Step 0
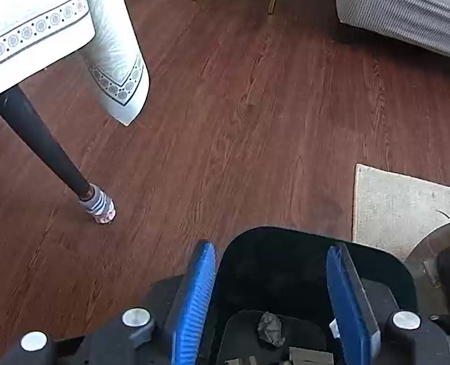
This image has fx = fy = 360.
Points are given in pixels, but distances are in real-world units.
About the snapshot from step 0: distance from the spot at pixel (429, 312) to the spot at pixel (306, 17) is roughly 108 cm
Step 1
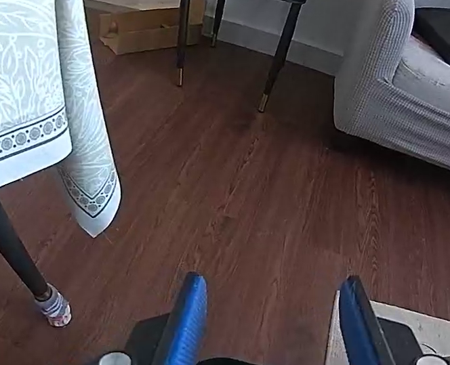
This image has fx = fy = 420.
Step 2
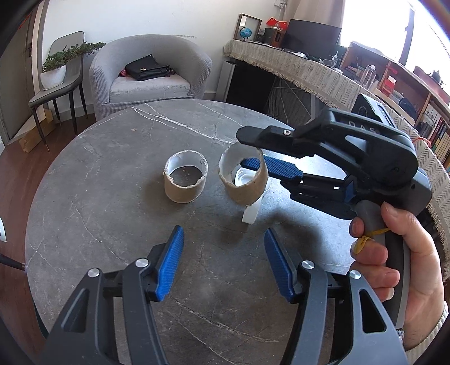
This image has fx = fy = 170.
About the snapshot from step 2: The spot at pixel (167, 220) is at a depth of 15 cm.
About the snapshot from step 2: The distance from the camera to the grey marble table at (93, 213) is 13 cm.
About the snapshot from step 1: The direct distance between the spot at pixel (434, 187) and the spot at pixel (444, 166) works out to 12 cm.
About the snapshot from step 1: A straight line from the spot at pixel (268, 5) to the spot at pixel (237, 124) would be 64 cm long.
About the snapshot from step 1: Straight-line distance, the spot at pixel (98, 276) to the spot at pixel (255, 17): 126 cm.
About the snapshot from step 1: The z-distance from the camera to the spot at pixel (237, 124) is 127 cm.
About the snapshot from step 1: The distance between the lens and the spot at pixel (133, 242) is 87 cm.
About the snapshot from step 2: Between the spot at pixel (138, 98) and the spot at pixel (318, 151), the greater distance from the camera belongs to the spot at pixel (138, 98).
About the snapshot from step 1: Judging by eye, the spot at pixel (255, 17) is 163 cm from the camera.
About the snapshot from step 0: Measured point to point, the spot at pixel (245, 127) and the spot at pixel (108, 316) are 52 cm apart.
